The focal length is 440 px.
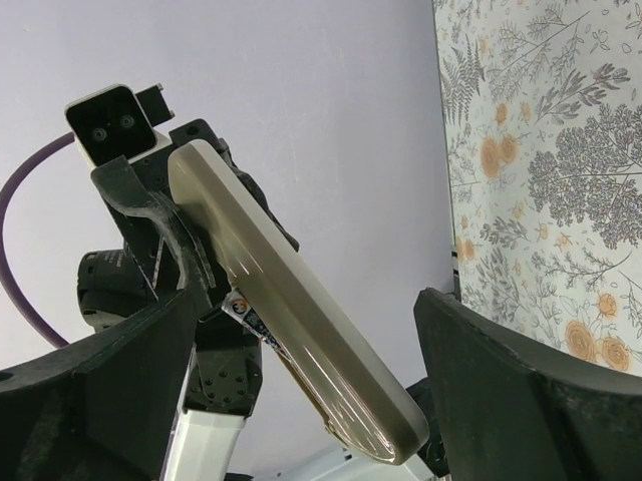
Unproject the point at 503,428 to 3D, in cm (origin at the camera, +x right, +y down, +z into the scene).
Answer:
(3.6, 3.7, 8.5)

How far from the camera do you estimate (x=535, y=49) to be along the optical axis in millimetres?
391

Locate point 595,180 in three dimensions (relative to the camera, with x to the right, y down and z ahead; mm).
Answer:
(214, -47, 343)

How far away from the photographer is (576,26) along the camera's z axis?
33.9 cm

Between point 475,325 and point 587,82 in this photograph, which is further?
point 587,82

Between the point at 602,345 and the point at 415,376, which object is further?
the point at 415,376

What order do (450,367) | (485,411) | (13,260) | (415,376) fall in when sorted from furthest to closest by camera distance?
(415,376)
(13,260)
(450,367)
(485,411)

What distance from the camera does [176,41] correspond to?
2.131 ft

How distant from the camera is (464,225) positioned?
0.598 m

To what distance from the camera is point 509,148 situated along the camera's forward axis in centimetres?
45.9

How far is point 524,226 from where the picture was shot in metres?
0.453

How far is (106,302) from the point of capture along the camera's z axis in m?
0.294

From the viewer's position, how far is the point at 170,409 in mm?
120

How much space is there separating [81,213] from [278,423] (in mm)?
477

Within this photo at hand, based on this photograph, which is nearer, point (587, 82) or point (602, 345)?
point (587, 82)

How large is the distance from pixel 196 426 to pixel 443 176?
1.798 ft

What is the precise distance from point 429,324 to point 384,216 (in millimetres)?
600

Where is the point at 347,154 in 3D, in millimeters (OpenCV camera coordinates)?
(42, -139, 706)

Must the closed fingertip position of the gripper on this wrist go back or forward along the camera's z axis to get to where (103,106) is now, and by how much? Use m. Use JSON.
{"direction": "forward", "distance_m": 0.104}

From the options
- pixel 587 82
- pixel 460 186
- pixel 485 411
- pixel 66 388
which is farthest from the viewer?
pixel 460 186

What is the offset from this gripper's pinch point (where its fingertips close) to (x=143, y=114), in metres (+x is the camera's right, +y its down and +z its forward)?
(-0.105, -0.098, 0.117)

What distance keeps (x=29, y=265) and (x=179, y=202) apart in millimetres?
650

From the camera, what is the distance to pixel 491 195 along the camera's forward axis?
0.513 m

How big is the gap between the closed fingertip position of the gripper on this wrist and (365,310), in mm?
612

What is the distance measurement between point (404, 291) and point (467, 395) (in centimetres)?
65.9

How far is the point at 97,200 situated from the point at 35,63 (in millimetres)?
218

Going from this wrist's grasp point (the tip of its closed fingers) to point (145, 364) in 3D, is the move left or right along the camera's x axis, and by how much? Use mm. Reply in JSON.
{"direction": "left", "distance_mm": 37}
